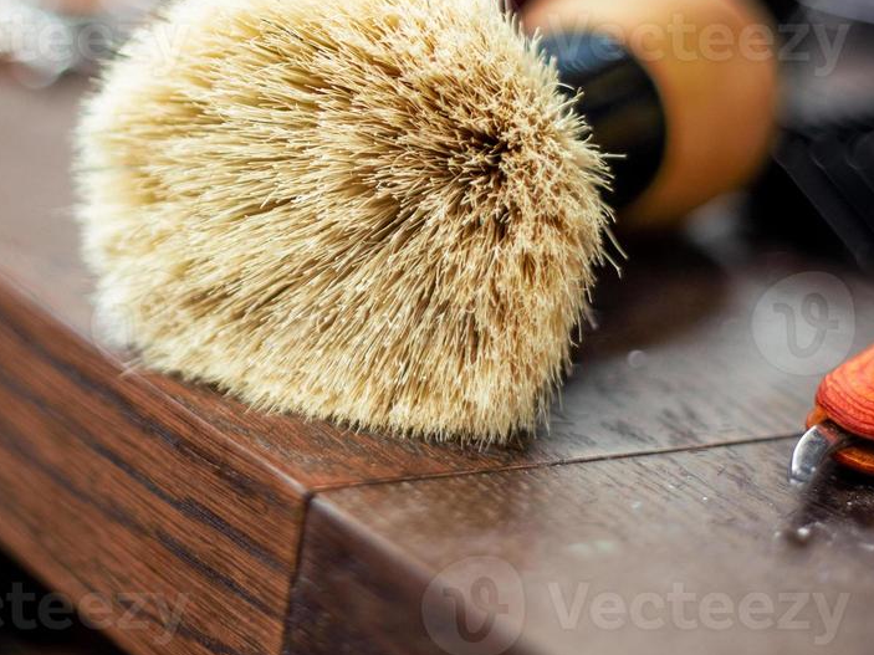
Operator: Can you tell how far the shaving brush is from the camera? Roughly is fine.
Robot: 28 centimetres
